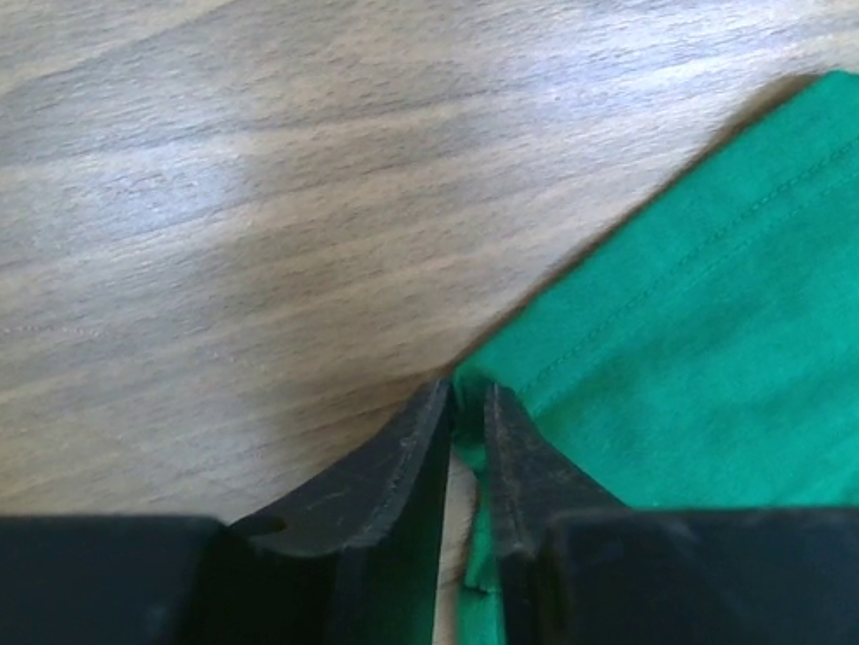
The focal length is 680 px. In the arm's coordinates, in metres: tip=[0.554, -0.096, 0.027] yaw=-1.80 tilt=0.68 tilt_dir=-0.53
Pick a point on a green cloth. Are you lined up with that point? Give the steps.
Green cloth: at (808, 329)
Where the gripper would land, going straight down: (465, 396)
Gap right in the image ≈ 0.080 m
Gap up in the image ≈ 0.012 m
Image right, in the arm's axes = (cos(yaw), sin(yaw)) = (cos(-1.80), sin(-1.80)) = (-0.227, -0.974)
Image up, in the arm's axes = (-sin(yaw), cos(yaw)) = (0.974, -0.227)
Move = gap right × image right + gap up × image up = 0.080 × (-0.227, -0.974) + 0.012 × (0.974, -0.227) = (-0.006, -0.081) m
Goal = tip + move = (0.554, -0.096) + (-0.006, -0.081) = (0.548, -0.177) m
Length of the move = √((-0.006)² + (-0.081)²) = 0.081 m
Lined up (within 0.02 m)? 0.081 ≥ 0.02, so no
